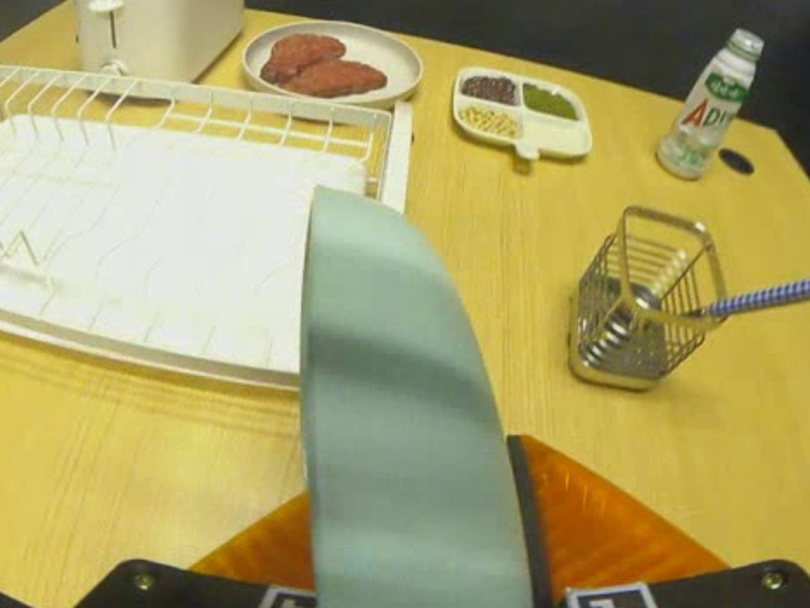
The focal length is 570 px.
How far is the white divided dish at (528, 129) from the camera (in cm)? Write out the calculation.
True span ≈ 16.2 cm
Edge pixels: (452, 97), (591, 134)
Apparent span = √((591 − 452)² + (134 − 97)²) = 144 px
Depth = focal length × true span ÷ apparent span = 570 × 16.2 ÷ 144 = 64.1 cm
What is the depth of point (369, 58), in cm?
65.9
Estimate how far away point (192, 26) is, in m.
0.473
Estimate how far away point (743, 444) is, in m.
0.332
